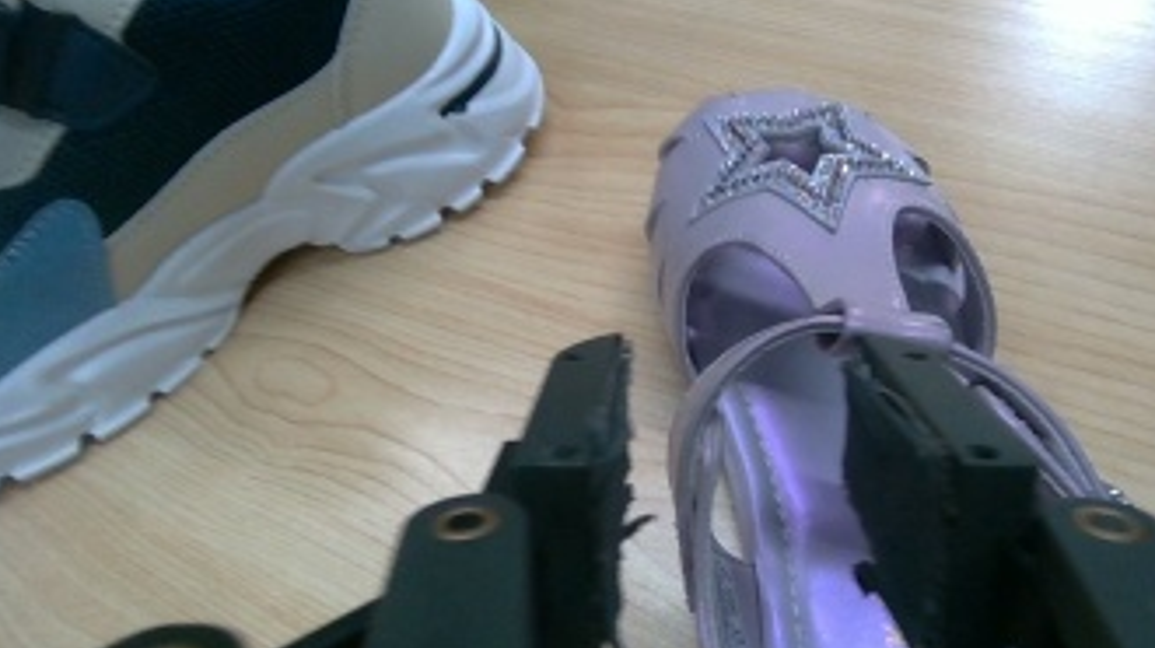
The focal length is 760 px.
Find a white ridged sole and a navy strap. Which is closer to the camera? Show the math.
White ridged sole: at (400, 169), depth ≈ 20.7 cm
Navy strap: at (22, 61), depth ≈ 14.8 cm
Depths: 14.8 < 20.7
Closer to the camera: navy strap
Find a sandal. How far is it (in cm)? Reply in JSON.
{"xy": [806, 239], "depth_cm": 14.6}
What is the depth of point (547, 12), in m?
0.288
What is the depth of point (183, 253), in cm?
18.9
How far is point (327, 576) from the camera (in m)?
0.167
